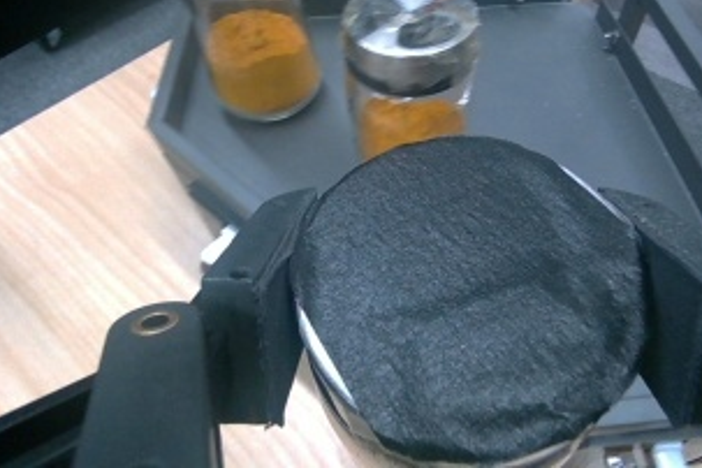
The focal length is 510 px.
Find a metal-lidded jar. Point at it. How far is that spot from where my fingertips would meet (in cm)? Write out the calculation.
Where the fingertips would meet: pixel (451, 220), depth: about 11.2 cm
Metal-lidded jar: pixel (411, 22), depth: about 19.4 cm
Forward = object depth - fingertip depth = 19.4 - 11.2 = 8.2 cm
Right of the fingertips: about -0.9 cm
Down from the fingertips: about -7.1 cm
Total distance = sqrt(forward^2 + right^2 + down^2) = sqrt(8.2^2 + (-0.9)^2 + (-7.1)^2) = 10.9 cm
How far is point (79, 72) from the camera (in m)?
1.432
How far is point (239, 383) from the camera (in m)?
0.072
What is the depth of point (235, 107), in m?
0.292
